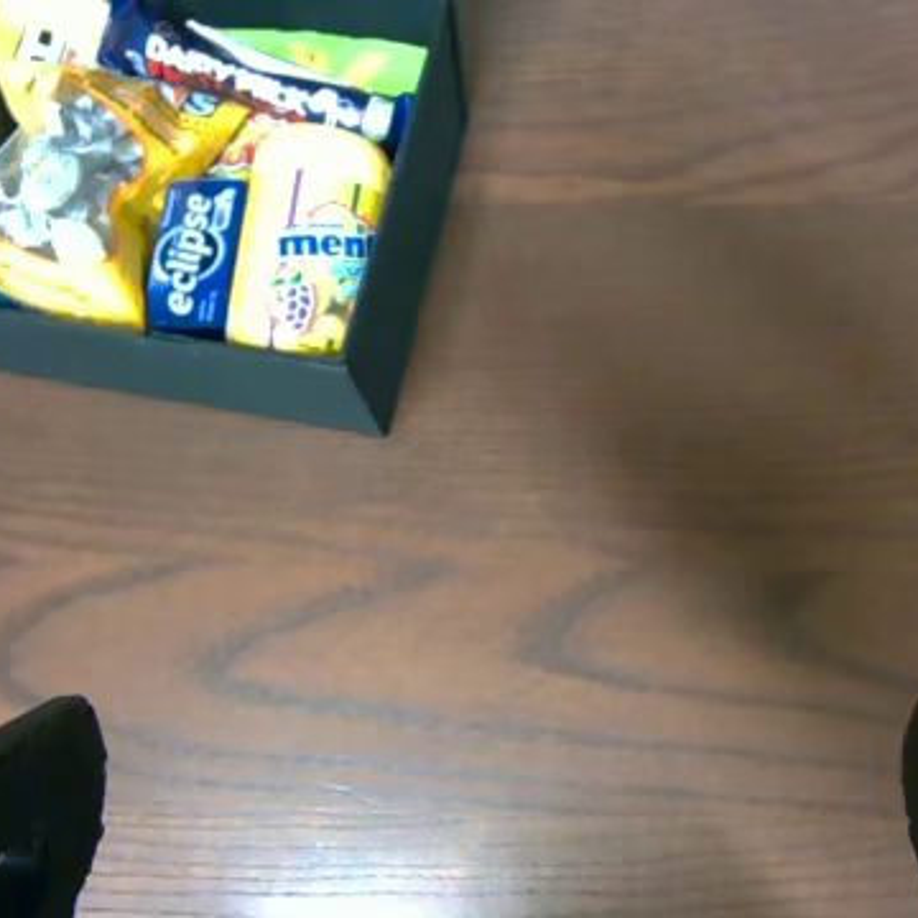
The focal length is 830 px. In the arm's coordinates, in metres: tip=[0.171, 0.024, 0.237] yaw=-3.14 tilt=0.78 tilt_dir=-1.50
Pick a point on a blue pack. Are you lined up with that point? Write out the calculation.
Blue pack: pixel (195, 243)
Spot straight below the gripper: (534, 758)
Offset right in the picture ≈ -0.140 m
Offset up in the picture ≈ 0.200 m
Picture right, in the arm's axes = (cos(yaw), sin(yaw)) = (cos(-3.14), sin(-3.14)) = (-1.000, -0.002)
Picture up, in the arm's axes = (-sin(yaw), cos(yaw)) = (0.002, -1.000)
Move = offset right * picture right + offset up * picture up = -0.140 * (-1.000, -0.002) + 0.200 * (0.002, -1.000) = (0.140, -0.200) m
New position = tip + move = (0.171, 0.024) + (0.140, -0.200) = (0.311, -0.176) m
Distance to move = sqrt(0.140^2 + (-0.200)^2) = 0.244 m
Lined up (within 0.02 m)? 0.244 >= 0.02, so no
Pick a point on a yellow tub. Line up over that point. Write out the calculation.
Yellow tub: pixel (309, 243)
Spot straight below the gripper: (534, 758)
Offset right in the picture ≈ -0.088 m
Offset up in the picture ≈ 0.193 m
Picture right, in the arm's axes = (cos(yaw), sin(yaw)) = (cos(-3.14), sin(-3.14)) = (-1.000, -0.002)
Picture up, in the arm's axes = (-sin(yaw), cos(yaw)) = (0.002, -1.000)
Move = offset right * picture right + offset up * picture up = -0.088 * (-1.000, -0.002) + 0.193 * (0.002, -1.000) = (0.088, -0.193) m
New position = tip + move = (0.171, 0.024) + (0.088, -0.193) = (0.259, -0.169) m
Distance to move = sqrt(0.088^2 + (-0.193)^2) = 0.212 m
Lined up already (within 0.02 m)? 0.212 >= 0.02, so no
